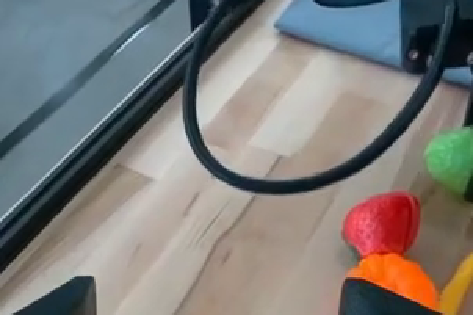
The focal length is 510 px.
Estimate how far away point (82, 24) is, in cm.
226.8
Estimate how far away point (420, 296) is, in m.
0.279
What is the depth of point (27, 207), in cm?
39.9
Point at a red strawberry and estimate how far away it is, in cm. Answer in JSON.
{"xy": [382, 218], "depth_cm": 31.2}
